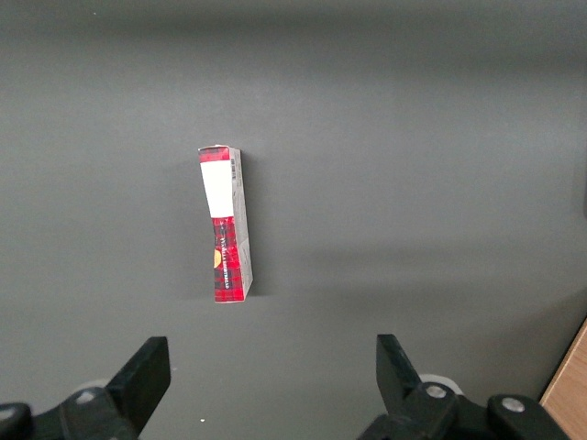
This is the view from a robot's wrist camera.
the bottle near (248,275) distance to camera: no bottle in view
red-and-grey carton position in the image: (227,225)
